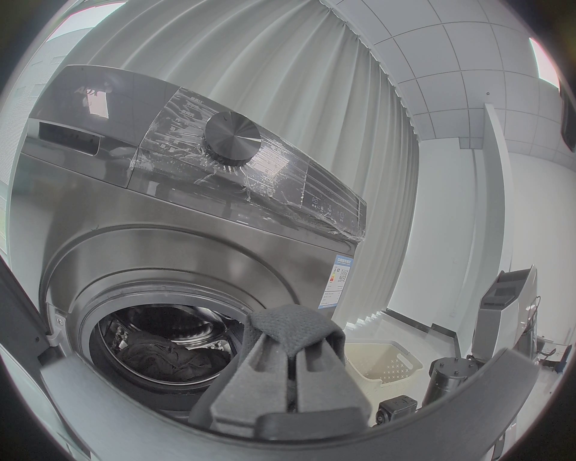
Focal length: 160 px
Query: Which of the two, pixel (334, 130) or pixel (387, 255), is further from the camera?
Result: pixel (387, 255)
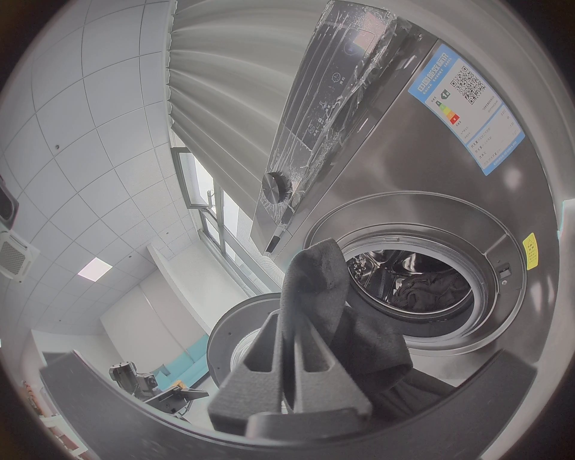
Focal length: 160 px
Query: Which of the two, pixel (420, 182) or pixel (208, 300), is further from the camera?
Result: pixel (208, 300)
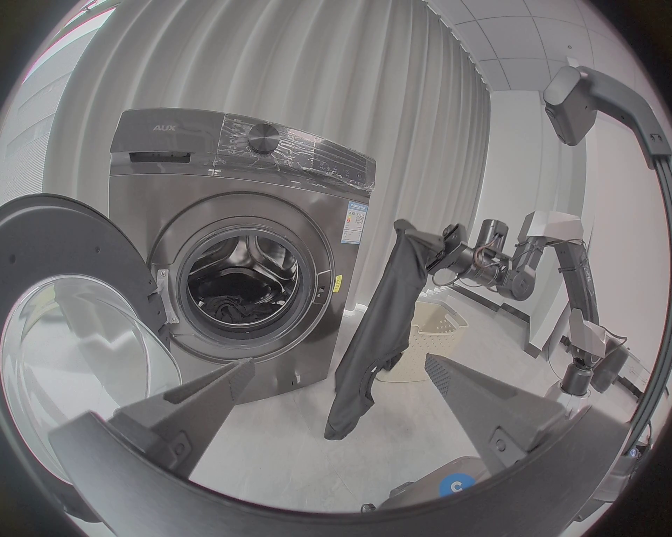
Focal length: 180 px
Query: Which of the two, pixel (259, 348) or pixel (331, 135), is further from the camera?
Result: pixel (331, 135)
